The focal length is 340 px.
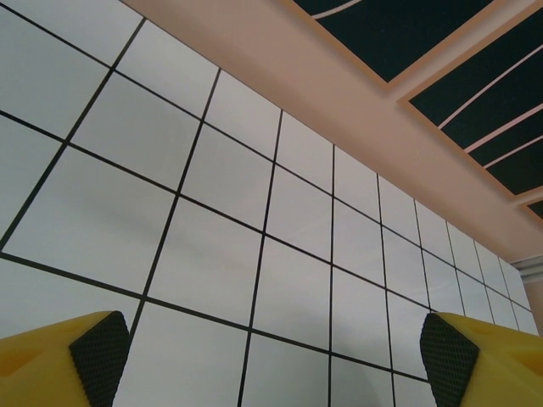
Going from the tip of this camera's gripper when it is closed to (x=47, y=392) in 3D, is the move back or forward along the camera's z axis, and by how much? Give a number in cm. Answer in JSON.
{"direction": "back", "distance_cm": 3.1}

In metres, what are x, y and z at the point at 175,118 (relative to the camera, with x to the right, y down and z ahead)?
(-0.099, -0.091, 0.349)

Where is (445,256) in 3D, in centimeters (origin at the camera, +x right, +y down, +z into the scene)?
(30.5, 8.9, 58.1)

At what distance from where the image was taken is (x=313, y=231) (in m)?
0.405

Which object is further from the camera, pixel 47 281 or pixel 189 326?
pixel 189 326

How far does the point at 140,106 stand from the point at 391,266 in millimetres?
379

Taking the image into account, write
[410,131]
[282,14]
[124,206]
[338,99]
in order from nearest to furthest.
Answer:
1. [124,206]
2. [282,14]
3. [338,99]
4. [410,131]

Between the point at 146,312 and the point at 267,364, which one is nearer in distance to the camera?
the point at 146,312

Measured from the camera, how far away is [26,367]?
0.064 m

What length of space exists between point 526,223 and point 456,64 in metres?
0.426

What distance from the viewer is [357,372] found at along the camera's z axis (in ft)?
1.170

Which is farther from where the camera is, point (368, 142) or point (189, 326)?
point (368, 142)

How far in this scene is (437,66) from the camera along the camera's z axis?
0.410 meters

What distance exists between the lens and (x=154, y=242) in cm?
28.2

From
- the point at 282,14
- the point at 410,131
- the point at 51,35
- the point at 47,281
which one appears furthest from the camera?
the point at 410,131

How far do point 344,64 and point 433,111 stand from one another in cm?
14.9

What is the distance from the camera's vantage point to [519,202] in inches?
23.73

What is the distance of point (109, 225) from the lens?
0.266 meters

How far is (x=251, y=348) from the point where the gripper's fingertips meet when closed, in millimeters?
223

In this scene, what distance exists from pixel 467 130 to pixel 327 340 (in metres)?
0.364

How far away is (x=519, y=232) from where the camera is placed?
681mm

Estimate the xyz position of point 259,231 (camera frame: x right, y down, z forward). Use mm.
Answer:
(-11, 27, 356)

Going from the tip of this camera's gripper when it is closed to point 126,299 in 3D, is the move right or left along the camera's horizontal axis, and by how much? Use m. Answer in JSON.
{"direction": "left", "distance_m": 0.109}

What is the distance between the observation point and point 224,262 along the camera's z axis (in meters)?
0.315

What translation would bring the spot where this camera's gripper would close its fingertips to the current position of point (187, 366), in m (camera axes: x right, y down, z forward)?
(-0.065, 0.090, 0.164)

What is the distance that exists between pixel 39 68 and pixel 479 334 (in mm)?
353

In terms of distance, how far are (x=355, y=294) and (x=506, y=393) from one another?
0.355 meters
